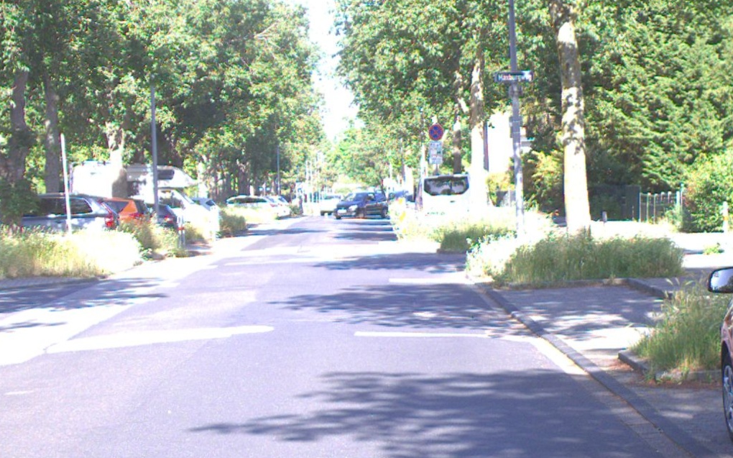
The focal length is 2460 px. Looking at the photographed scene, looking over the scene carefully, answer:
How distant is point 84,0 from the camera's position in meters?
56.3

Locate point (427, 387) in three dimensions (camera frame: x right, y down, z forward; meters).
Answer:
(0.47, 1.22, 19.16)

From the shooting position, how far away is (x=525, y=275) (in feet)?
125

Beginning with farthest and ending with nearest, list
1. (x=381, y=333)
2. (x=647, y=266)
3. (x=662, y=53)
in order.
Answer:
1. (x=662, y=53)
2. (x=647, y=266)
3. (x=381, y=333)

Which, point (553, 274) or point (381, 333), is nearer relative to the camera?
point (381, 333)

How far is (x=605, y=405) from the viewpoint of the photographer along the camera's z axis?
1751 centimetres

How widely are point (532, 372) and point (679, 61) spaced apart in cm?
5609

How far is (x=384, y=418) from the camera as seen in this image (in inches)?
651

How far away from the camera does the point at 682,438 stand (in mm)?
15309

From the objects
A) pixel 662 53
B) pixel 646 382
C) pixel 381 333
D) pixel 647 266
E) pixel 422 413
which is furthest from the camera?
pixel 662 53

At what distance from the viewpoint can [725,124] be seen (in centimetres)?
7495

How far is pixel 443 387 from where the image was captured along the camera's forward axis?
18.9m

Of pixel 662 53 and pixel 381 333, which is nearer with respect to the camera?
pixel 381 333

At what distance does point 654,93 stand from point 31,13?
2959cm

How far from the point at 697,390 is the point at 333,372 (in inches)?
132

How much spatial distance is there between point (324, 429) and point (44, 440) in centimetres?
176

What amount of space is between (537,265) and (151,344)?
13475mm

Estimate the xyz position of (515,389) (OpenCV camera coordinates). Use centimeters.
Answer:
(114, 122, 1880)

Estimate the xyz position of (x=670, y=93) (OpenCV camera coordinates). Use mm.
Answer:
(9370, -4152, 76052)

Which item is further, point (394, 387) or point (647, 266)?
point (647, 266)

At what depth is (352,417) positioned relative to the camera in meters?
16.6

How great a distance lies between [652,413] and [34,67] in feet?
140

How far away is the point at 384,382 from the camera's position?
19.5 meters
